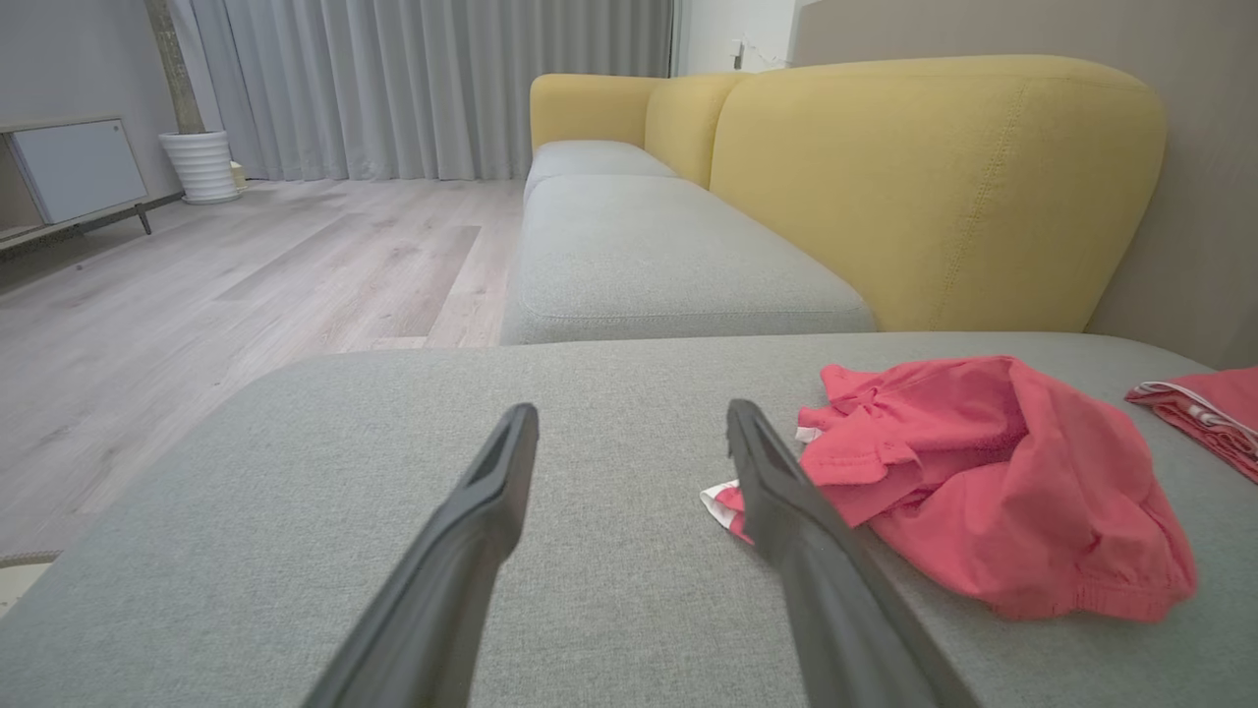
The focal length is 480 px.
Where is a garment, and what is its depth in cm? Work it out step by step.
Position in the image: (989, 468)
Edge pixels: (952, 589), (1058, 381)
Span in pixels = sqrt((1058 - 952)^2 + (589 - 381)^2) = 233 px
Actual span: about 11.5 cm
Depth = focal length * actual span / span in pixels = 480 * 11.5 / 233 = 23.7 cm
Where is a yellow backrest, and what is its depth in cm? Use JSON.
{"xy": [949, 173], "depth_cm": 63.3}
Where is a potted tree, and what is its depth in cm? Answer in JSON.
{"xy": [199, 150], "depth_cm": 253.0}
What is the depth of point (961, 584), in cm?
22.1
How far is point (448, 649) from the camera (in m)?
0.060
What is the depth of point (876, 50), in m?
1.220
